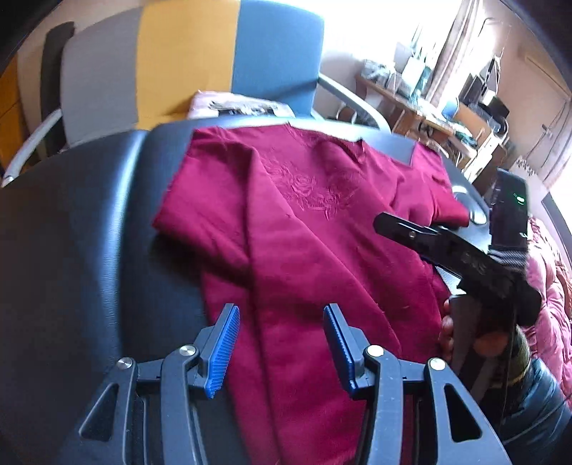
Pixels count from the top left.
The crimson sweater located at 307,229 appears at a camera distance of 21 centimetres.
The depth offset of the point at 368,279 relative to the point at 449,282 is -4 centimetres.
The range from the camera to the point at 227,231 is 20 centimetres.
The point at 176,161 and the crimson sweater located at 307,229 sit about 21 centimetres from each other.
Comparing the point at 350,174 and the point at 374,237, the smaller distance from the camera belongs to the point at 374,237.
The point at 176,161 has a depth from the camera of 27 centimetres.
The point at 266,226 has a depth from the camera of 20 centimetres.
